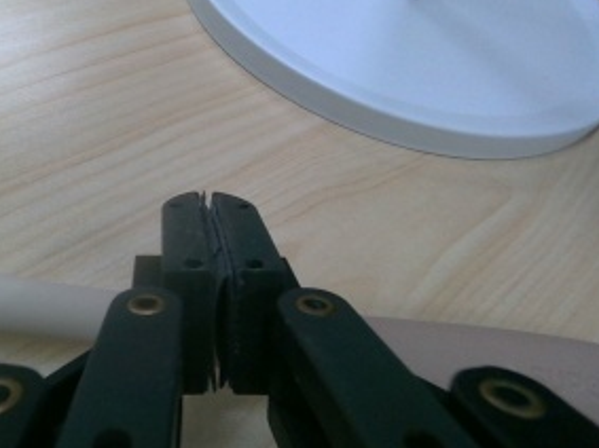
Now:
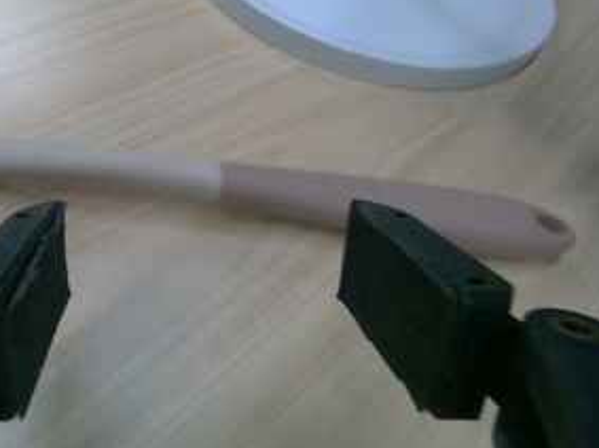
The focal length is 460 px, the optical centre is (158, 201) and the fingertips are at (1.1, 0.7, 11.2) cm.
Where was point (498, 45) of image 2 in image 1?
[566, 105]
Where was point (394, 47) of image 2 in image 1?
[437, 105]
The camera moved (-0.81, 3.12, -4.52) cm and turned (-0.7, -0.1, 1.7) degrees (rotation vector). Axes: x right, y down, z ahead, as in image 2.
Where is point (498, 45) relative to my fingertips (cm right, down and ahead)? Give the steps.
In image 1: (566, 105)
Lens distortion: small
Corrected for the turn = (566, 105) rotated by (0.7, 0.1, -1.7) degrees = (565, 87)
Disparity in x = 565 - 498 = 67 px
Pixels from centre = 565 - 158 = 407 px
Depth = (focal length × move right - pixels from centre × move ahead) / disparity = (460 × (-0.81) - 407 × (-4.52)) / 67 = (-372.6 - (-1839.64)) / 67 = 1467.04 / 67 = 21.9 cm
Right of the camera ≈ 16.4 cm
Down from the camera ≈ -7.6 cm
From the fingertips = (right, down, depth) - fingertips = (16.4, -7.6, 21.9) - (1.1, 0.7, 11.2) = (15.3, -8.3, 10.7) cm
Between the fingers? no
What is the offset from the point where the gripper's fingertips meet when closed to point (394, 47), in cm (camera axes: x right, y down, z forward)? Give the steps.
In image 1: (437, 105)
Lens distortion: small
Corrected for the turn = (437, 105) rotated by (0.7, 0.1, -1.7) degrees = (436, 91)
Disparity in y = 91 - 47 = 44 px
Pixels from centre = 91 - 201 = -110 px
Depth = (focal length × move down - pixels from centre × move ahead) / disparity = (460 × 3.12 - (-110) × (-4.52)) / 44 = (1435.2 - 497.2) / 44 = 938 / 44 = 21.3 cm
Right of the camera ≈ 11.0 cm
Down from the camera ≈ -7.3 cm
From the fingertips = (right, down, depth) - fingertips = (11.0, -7.3, 21.3) - (1.1, 0.7, 11.2) = (9.9, -8.0, 10.1) cm
Between the fingers? no
